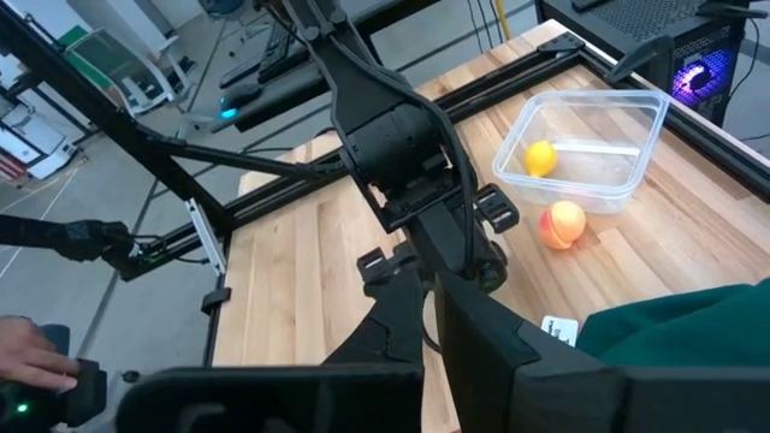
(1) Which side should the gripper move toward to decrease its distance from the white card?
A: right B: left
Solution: A: right
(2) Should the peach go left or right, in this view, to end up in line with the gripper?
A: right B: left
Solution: B: left
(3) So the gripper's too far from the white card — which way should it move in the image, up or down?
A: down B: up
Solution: A: down
